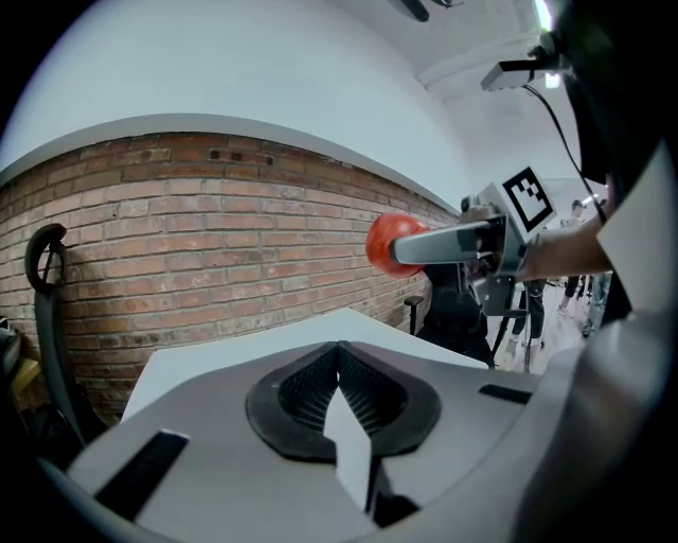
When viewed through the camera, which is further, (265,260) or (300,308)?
(300,308)

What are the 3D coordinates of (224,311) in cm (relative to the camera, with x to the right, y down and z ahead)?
(-38.7, 14.2, 46.7)

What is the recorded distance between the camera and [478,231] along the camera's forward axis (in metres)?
0.112

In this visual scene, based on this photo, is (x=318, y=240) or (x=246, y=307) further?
(x=318, y=240)

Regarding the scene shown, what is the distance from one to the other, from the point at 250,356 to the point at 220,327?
0.548ft

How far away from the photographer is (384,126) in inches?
25.53

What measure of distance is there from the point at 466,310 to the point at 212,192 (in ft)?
5.224

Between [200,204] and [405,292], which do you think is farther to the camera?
[405,292]

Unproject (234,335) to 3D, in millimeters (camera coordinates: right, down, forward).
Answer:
(-369, 236, 489)

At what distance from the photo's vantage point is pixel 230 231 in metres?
0.461

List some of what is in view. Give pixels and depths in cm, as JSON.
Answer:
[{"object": "brick wall", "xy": [211, 245], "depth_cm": 43.0}, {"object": "apple", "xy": [382, 243], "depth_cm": 15.6}]

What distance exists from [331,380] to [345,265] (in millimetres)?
671

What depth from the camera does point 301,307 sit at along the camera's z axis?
2.098 feet

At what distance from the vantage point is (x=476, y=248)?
114mm

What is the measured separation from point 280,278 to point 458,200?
193.1 cm

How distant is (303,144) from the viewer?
499mm

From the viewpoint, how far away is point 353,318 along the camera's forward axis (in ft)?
2.191

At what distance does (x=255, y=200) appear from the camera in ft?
1.630
